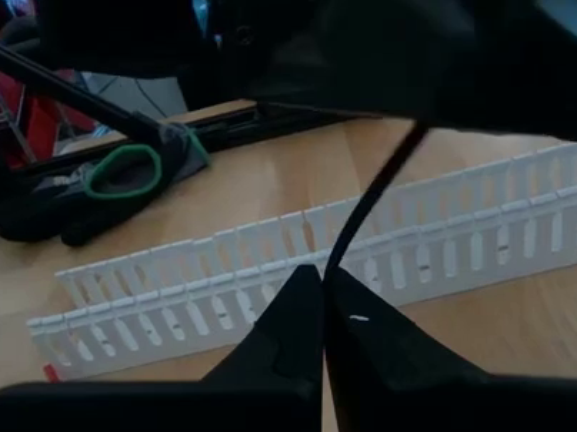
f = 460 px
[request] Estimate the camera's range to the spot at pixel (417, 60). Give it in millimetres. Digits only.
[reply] 91
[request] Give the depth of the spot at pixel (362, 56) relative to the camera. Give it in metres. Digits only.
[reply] 0.109
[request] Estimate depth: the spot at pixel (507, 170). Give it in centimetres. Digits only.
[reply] 27.6
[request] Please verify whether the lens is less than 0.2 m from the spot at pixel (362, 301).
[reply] Yes.
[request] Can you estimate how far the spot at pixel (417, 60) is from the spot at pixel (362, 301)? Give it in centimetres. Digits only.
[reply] 4.8
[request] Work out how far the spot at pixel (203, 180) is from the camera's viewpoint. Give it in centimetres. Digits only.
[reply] 46.6
